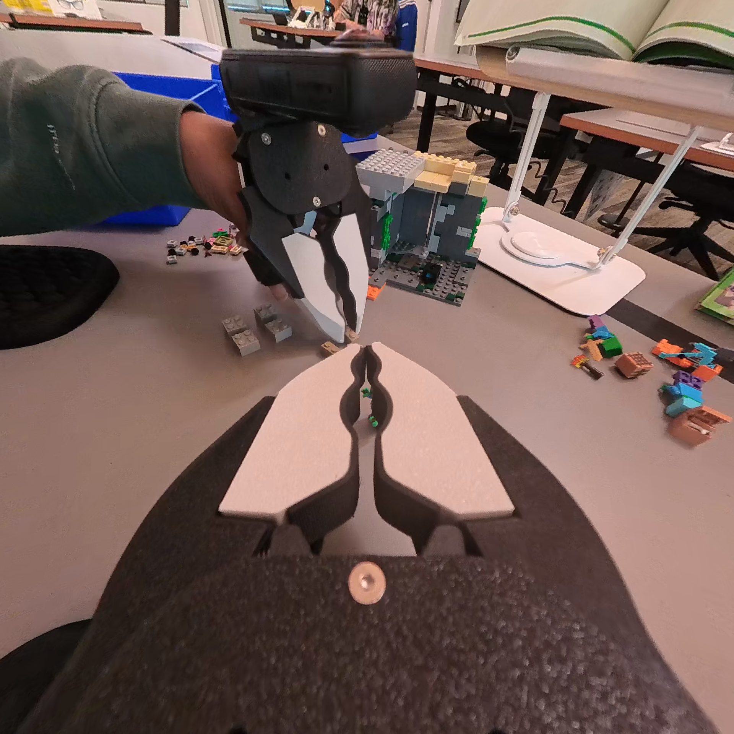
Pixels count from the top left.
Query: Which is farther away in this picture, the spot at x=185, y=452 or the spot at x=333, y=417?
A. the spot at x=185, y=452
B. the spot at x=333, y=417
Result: A
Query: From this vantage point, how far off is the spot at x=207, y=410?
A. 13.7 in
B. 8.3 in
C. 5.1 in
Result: B
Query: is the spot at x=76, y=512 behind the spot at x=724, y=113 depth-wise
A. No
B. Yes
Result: A
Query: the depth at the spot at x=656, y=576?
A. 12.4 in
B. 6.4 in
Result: B
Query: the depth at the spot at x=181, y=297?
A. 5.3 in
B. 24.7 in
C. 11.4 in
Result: C
